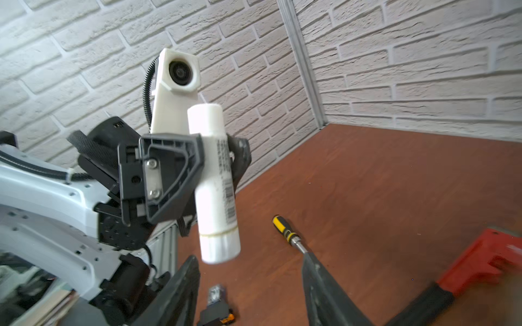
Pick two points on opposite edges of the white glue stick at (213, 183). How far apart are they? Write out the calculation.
Real span ≈ 2.1 cm
Edges: (198, 185), (232, 181)
Span in the image = √((232 − 198)² + (185 − 181)²) = 34 px
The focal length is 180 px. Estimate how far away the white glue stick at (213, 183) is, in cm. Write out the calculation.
Depth = focal length × real span ÷ span in the image = 180 × 2.1 ÷ 34 = 11.1 cm
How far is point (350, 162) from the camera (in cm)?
50.9
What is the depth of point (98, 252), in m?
0.331
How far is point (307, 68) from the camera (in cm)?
73.0
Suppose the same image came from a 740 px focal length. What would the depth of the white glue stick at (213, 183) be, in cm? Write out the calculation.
Depth = focal length × real span ÷ span in the image = 740 × 2.1 ÷ 34 = 45.7 cm
